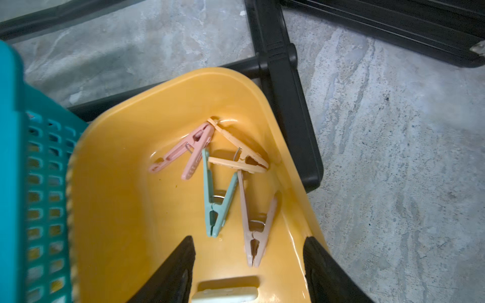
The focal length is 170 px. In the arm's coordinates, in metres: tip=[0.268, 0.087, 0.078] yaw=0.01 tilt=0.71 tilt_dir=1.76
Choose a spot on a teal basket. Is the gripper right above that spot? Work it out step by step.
Teal basket: pixel (46, 268)
Where the gripper would land: (259, 223)
Gap right in the image ≈ -0.122 m
Gap up in the image ≈ -0.015 m
Image right, in the arm's axes = (cos(yaw), sin(yaw)) = (cos(0.01), sin(0.01)) = (1.000, 0.010)
Image up, in the arm's axes = (-sin(yaw), cos(yaw)) = (-0.010, 1.000)
Move = gap right · image right + gap up · image up = -0.122 · (1.000, 0.010) + (-0.015) · (-0.010, 1.000) = (-0.122, -0.016) m
Goal = tip + move = (0.268, 0.087) + (-0.122, -0.016) = (0.146, 0.071) m
Distance to move = √((-0.122)² + (-0.016)²) = 0.123 m
Lined up (within 0.02 m)? 0.123 ≥ 0.02, so no
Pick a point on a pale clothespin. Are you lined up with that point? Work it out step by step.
Pale clothespin: pixel (196, 140)
Where the gripper would land: (259, 223)
Gap right in the image ≈ -0.067 m
Gap up in the image ≈ 0.080 m
Image right, in the arm's axes = (cos(yaw), sin(yaw)) = (cos(0.01), sin(0.01)) = (1.000, 0.010)
Image up, in the arm's axes = (-sin(yaw), cos(yaw)) = (-0.010, 1.000)
Move = gap right · image right + gap up · image up = -0.067 · (1.000, 0.010) + 0.080 · (-0.010, 1.000) = (-0.068, 0.079) m
Goal = tip + move = (0.268, 0.087) + (-0.068, 0.079) = (0.200, 0.166) m
Distance to move = √((-0.068)² + 0.079²) = 0.104 m
Lined up (within 0.02 m)? 0.104 ≥ 0.02, so no
